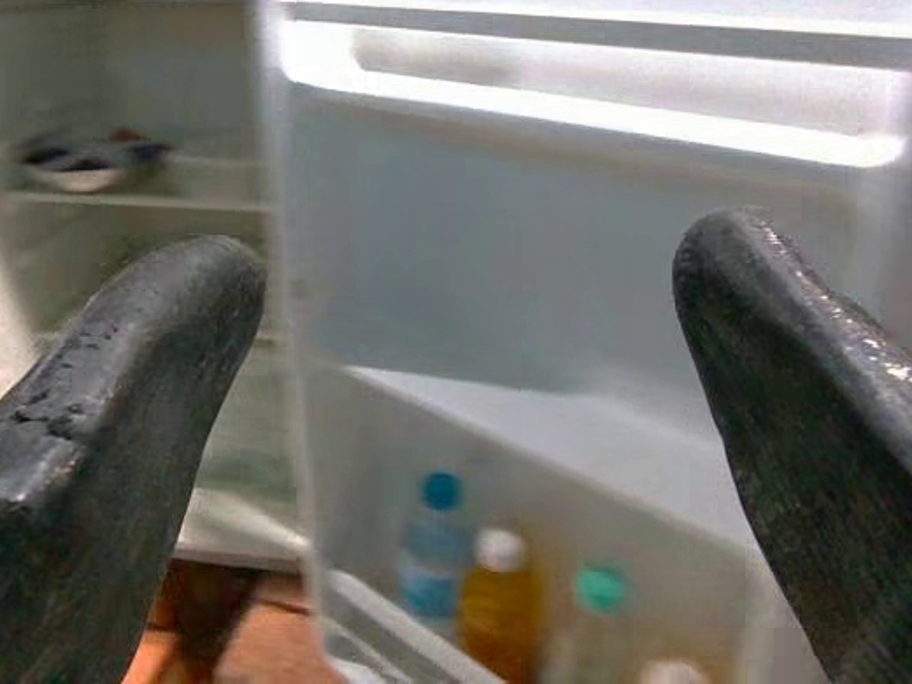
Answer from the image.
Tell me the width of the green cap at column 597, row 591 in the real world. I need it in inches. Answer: roughly 1.3in
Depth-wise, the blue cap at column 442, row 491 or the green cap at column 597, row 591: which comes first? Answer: the green cap
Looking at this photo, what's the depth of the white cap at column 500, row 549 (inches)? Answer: roughly 20.5in
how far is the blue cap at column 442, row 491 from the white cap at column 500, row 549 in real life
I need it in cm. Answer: roughly 6.2cm
